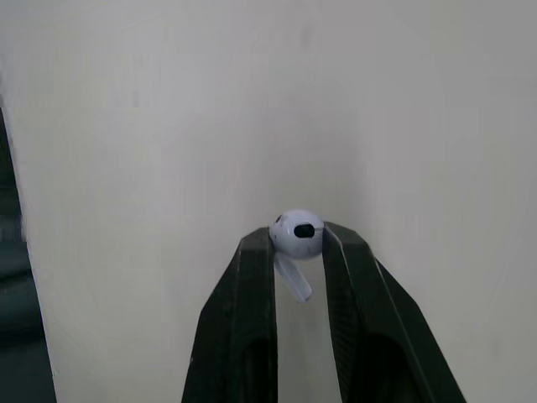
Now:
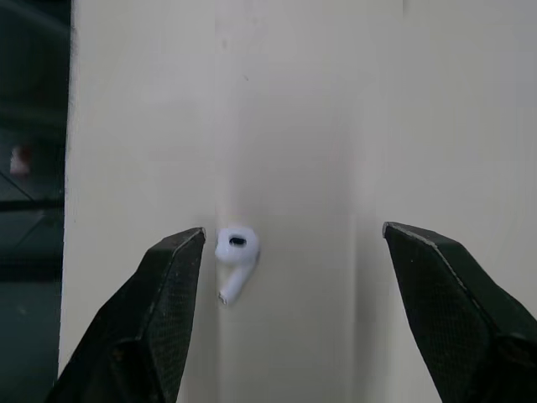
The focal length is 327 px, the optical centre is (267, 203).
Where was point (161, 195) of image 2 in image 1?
[127, 263]
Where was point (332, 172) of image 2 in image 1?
[279, 206]
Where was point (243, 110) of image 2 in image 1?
[183, 169]
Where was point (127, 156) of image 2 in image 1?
[89, 236]
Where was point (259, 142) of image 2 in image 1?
[205, 195]
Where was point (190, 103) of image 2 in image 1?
[133, 175]
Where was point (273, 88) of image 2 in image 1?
[206, 143]
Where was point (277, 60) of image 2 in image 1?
[204, 117]
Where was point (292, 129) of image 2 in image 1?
[232, 176]
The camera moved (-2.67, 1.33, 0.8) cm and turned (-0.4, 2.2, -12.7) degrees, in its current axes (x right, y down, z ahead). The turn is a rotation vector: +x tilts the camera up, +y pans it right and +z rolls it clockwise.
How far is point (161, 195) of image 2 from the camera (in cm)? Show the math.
Match in image 1: (127, 263)
Lens distortion: small
With the camera's turn undone = (127, 263) rotated by (0.4, -2.2, 12.7) degrees = (102, 228)
Shift in x = 102 - 161 = -59 px
Pixels from centre = 102 - 267 = -165 px
Depth = (focal length · move right - pixels from centre · move ahead) / shift = (327 · (-2.67) - (-165) · 0.8) / (-59) = (-873.09 - (-132)) / (-59) = -741.09 / (-59) = 12.6 cm
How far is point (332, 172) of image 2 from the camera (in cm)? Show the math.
Match in image 1: (279, 206)
Lens distortion: small
With the camera's turn undone = (279, 206) rotated by (0.4, -2.2, 12.7) degrees = (266, 205)
Shift in x = 266 - 332 = -66 px
Pixels from centre = 266 - 267 = -1 px
Depth = (focal length · move right - pixels from centre · move ahead) / shift = (327 · (-2.67) - (-1) · 0.8) / (-66) = (-873.09 - (-0.8)) / (-66) = -872.29 / (-66) = 13.2 cm
